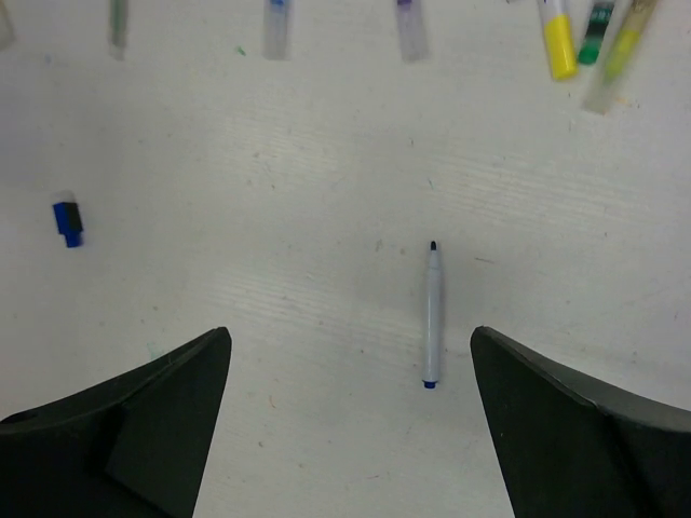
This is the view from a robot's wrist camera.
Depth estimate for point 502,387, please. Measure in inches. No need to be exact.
5
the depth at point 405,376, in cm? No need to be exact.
27
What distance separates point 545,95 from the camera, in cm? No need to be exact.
23
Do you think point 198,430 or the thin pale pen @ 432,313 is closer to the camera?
point 198,430
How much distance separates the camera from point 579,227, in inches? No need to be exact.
9
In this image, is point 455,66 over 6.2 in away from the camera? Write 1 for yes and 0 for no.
1
